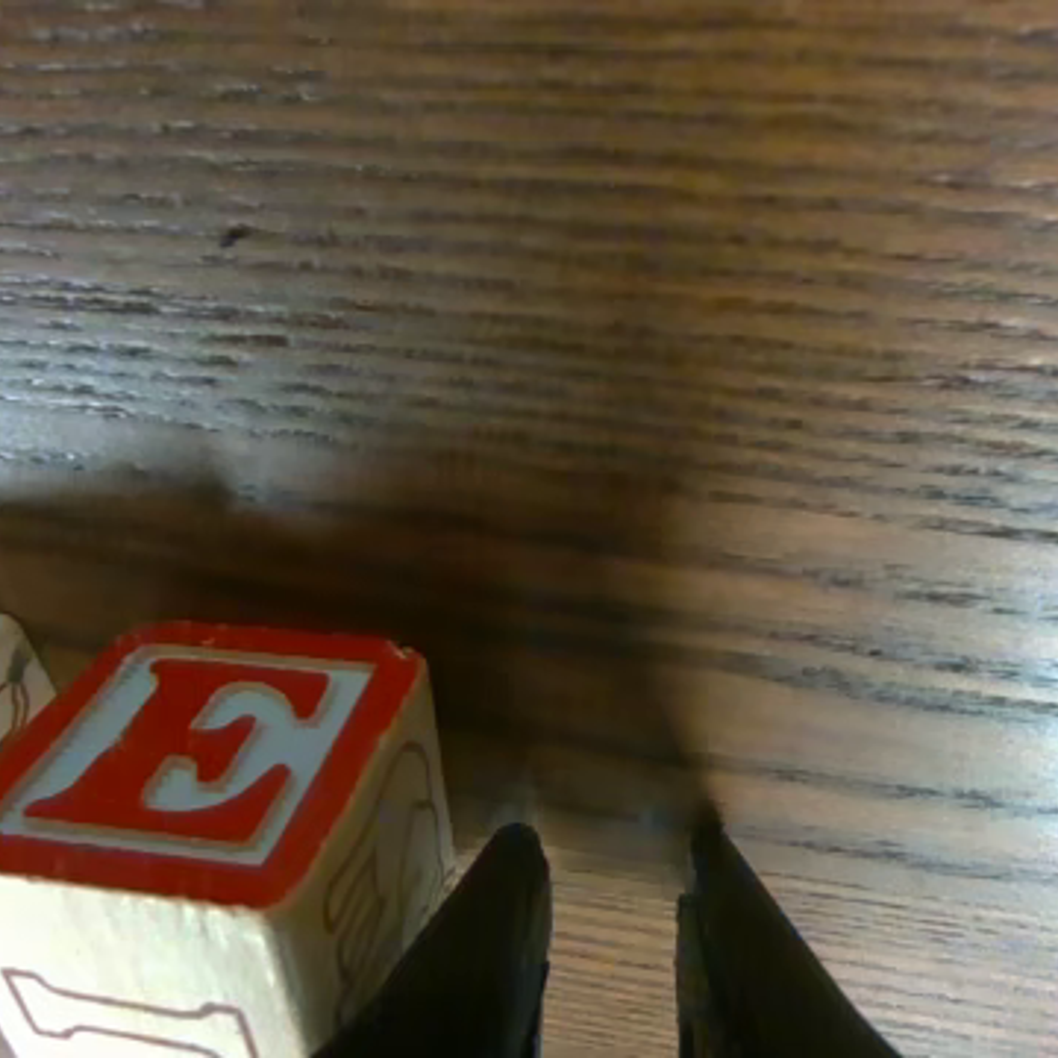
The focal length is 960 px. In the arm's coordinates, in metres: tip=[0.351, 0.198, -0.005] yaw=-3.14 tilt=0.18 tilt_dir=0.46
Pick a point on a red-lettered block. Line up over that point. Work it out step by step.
Red-lettered block: pixel (186, 856)
Going straight down, the gripper lands at: (608, 853)
Gap right in the image ≈ -0.027 m
Gap up in the image ≈ 0.023 m
Image right, in the arm's axes = (cos(yaw), sin(yaw)) = (cos(-3.14), sin(-3.14)) = (-1.000, -0.002)
Image up, in the arm's axes = (-sin(yaw), cos(yaw)) = (0.002, -1.000)
Move = gap right × image right + gap up × image up = -0.027 × (-1.000, -0.002) + 0.023 × (0.002, -1.000) = (0.027, -0.023) m
New position = tip + move = (0.351, 0.198) + (0.027, -0.023) = (0.378, 0.175) m
Distance to move = √(0.027² + (-0.023)²) = 0.035 m
Lined up before the move (within 0.02 m)? 0.035 ≥ 0.02, so no
